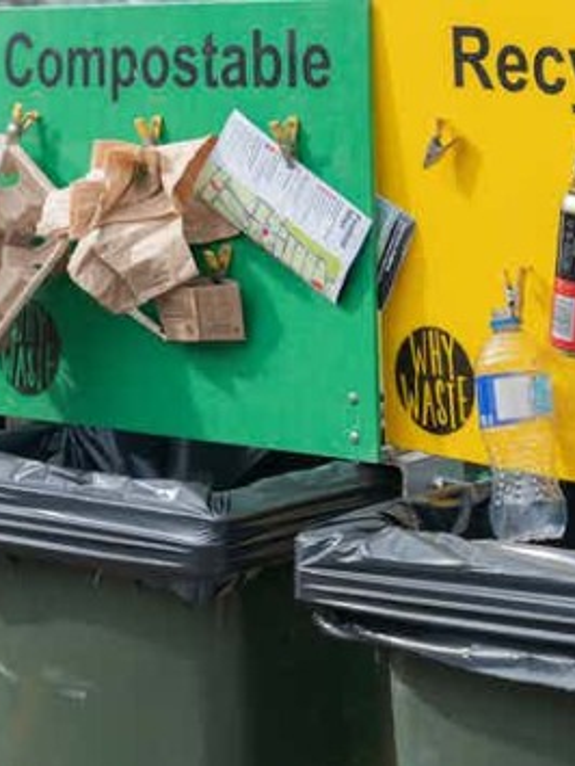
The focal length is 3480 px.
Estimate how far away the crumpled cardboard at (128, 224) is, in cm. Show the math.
Endpoints: (44, 224), (232, 225)
Real size ≈ 29.1 cm
Size in pixels = √((232 - 44)² + (225 - 224)²) = 188 px
Distance from the camera = focal length × real size / size in pixels = 3480 × 29.1 / 188 = 538.7 cm
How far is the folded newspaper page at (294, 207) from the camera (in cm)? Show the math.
Endpoints: (212, 147), (355, 262)
Real size ≈ 27.3 cm
Size in pixels = √((355 - 212)² + (262 - 147)²) = 184 px
Distance from the camera = focal length × real size / size in pixels = 3480 × 27.3 / 184 = 516.3 cm
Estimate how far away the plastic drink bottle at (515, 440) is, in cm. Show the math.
Endpoints: (503, 310), (531, 542)
Real size ≈ 31.6 cm
Size in pixels = √((531 - 503)² + (542 - 310)²) = 234 px
Distance from the camera = focal length × real size / size in pixels = 3480 × 31.6 / 234 = 469.9 cm
